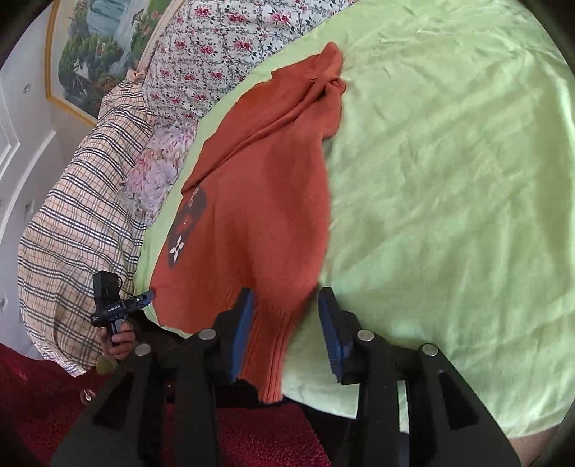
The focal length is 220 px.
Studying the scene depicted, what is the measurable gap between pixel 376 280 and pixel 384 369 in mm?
48

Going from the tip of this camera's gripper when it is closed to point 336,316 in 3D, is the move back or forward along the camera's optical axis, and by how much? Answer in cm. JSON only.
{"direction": "back", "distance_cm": 4.0}

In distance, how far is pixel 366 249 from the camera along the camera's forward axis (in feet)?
0.35

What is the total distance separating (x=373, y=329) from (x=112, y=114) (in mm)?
1107

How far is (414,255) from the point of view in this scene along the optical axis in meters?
0.09

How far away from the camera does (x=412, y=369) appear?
2.42 inches

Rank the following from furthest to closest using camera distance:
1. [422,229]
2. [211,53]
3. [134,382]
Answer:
[211,53] → [422,229] → [134,382]

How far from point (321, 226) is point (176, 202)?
584 millimetres

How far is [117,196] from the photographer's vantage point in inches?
25.99

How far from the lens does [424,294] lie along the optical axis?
0.08 metres

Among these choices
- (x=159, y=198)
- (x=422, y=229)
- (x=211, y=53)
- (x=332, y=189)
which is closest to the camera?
(x=422, y=229)

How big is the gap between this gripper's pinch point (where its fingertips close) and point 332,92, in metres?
0.22

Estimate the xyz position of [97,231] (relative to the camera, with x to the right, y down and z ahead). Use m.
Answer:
(-0.650, -0.016, 0.563)

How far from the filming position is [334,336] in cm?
8.0

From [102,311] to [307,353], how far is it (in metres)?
0.36

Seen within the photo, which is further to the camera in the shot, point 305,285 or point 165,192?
point 165,192

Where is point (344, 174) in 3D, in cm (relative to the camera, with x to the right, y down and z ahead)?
(4.2, -4.3, 14.7)

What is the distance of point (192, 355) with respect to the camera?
6.6cm

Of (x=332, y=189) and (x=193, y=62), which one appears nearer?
(x=332, y=189)

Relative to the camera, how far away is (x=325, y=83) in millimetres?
223

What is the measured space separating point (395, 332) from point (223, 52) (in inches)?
28.72

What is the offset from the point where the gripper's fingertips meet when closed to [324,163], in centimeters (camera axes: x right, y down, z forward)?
(2.8, -9.0, 2.8)

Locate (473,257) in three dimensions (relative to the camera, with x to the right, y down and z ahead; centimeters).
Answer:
(7.8, 0.9, 6.7)

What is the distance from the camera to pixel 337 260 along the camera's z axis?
0.394ft

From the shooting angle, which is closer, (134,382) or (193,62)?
(134,382)

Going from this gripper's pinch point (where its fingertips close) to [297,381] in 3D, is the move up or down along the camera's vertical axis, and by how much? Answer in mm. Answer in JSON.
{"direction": "down", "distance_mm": 48}

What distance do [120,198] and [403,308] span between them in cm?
92.2
